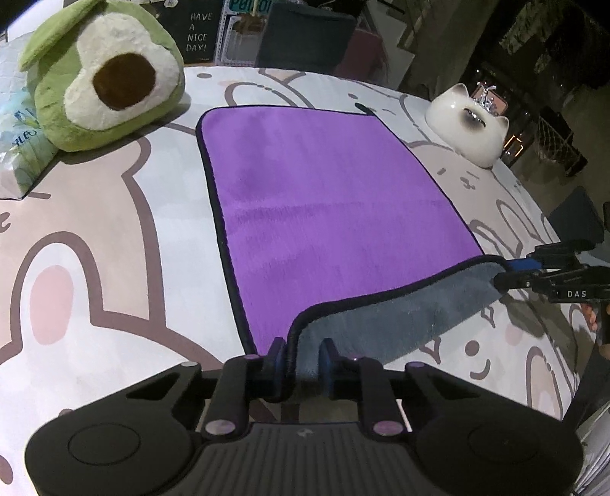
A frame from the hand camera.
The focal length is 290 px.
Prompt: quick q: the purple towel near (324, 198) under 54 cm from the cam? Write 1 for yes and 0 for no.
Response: 1

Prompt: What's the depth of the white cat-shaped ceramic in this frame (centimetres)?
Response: 41.5

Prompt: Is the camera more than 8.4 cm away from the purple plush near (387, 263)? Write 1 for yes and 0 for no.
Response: not in this picture

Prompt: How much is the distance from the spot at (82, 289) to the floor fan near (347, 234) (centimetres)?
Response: floor fan not visible

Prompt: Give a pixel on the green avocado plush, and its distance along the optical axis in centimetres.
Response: (103, 73), 16.3 cm

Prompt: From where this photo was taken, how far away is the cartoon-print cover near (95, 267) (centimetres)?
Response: 16.9

